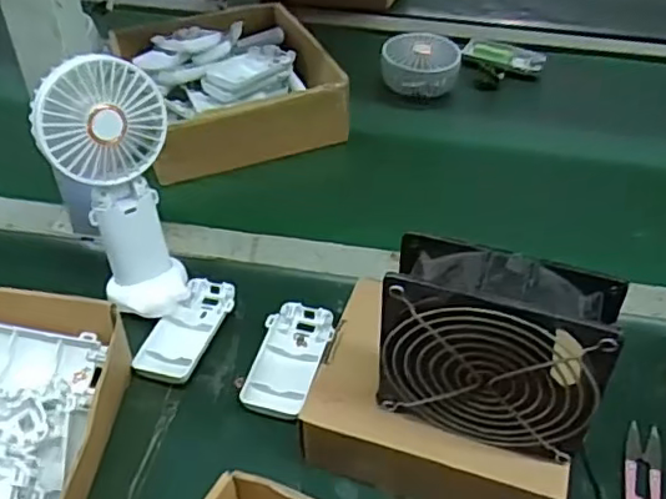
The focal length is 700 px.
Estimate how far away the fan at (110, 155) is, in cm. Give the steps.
Endpoints: (70, 58), (183, 300)
True size: about 19.6 cm
Apparent size = sqrt((183 - 70)^2 + (300 - 58)^2) = 267 px
Depth = focal length * true size / apparent size = 700 * 19.6 / 267 = 51.4 cm
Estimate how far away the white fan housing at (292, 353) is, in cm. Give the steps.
Endpoints: (307, 306), (268, 415)
True size: about 8.7 cm
Apparent size = sqrt((307 - 268)^2 + (415 - 306)^2) = 116 px
Depth = focal length * true size / apparent size = 700 * 8.7 / 116 = 52.5 cm
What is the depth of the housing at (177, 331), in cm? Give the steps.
Endpoints: (215, 282), (154, 379)
True size: about 8.8 cm
Apparent size = sqrt((215 - 154)^2 + (379 - 282)^2) = 115 px
Depth = focal length * true size / apparent size = 700 * 8.8 / 115 = 53.6 cm
